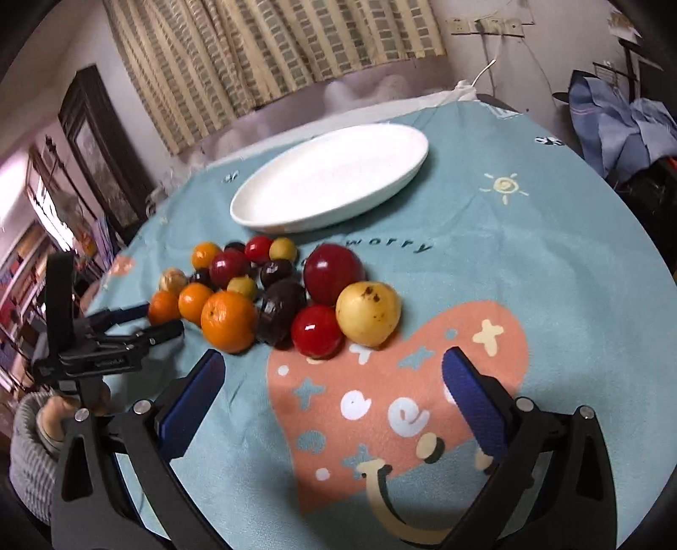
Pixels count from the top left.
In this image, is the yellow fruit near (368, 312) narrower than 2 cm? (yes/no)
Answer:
No
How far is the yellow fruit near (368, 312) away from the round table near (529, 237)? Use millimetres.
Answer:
121
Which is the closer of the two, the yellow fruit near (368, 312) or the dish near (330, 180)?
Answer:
yellow fruit
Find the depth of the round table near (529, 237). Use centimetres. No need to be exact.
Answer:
14
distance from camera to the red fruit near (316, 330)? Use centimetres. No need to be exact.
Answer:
15
